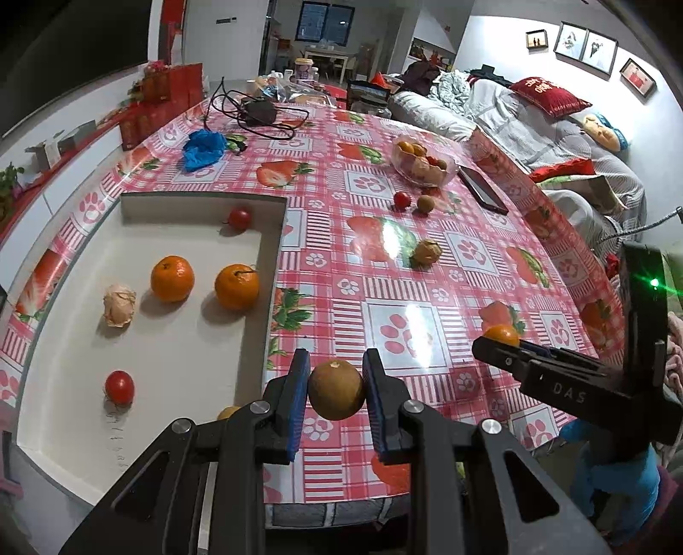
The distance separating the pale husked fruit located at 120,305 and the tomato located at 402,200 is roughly 33.6 cm.
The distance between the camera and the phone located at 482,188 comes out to 44.8 cm.
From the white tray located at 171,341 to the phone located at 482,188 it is 56.7 cm.
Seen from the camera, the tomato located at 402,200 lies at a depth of 32.6 cm.
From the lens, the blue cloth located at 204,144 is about 34.3 cm away.
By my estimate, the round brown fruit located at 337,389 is 9.9 cm from the camera.
